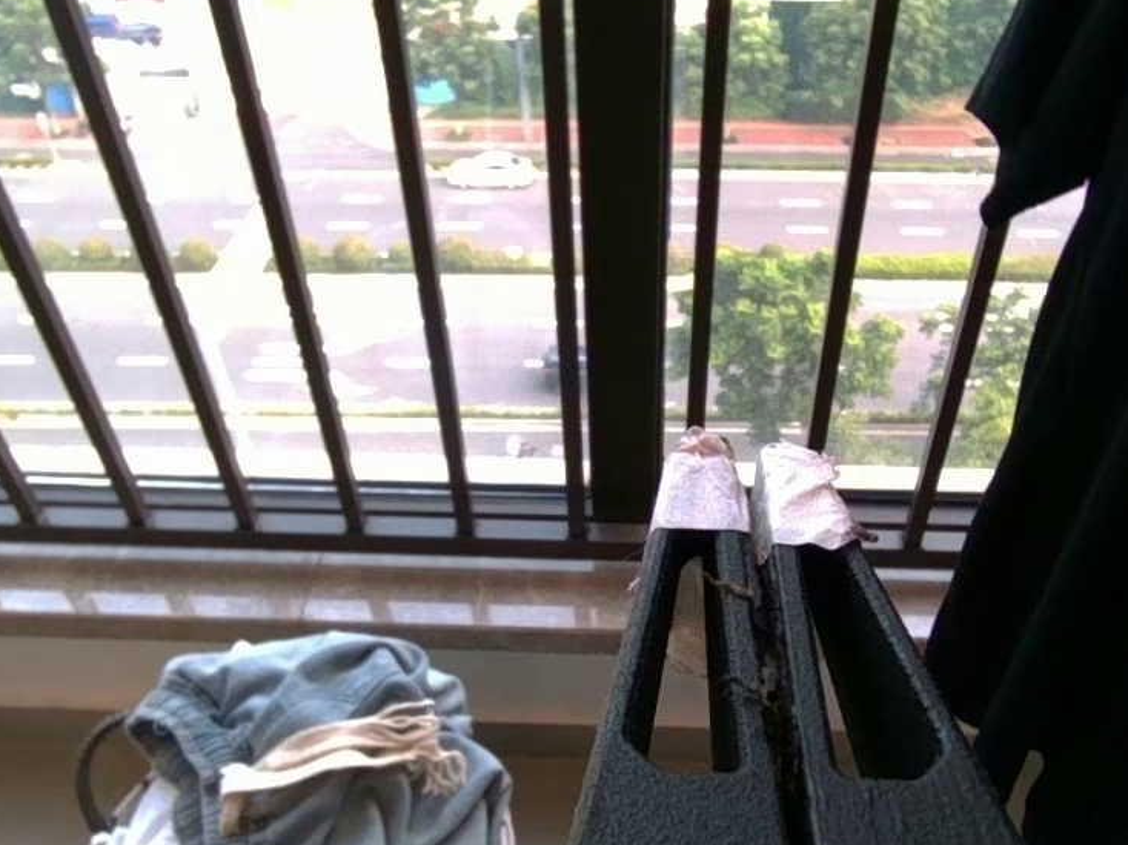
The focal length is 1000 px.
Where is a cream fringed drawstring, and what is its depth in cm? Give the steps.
Pixel: (386, 739)
Edges: (220, 786), (441, 745)
Size in the image = √((441 − 220)² + (786 − 745)²) = 225 px
Physical size ≈ 16.7 cm
Distance from the camera = focal length × physical size / size in the image = 1000 × 16.7 / 225 = 74.2 cm
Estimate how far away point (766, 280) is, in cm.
107.0
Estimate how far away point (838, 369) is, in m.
1.128
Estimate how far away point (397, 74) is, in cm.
93.9
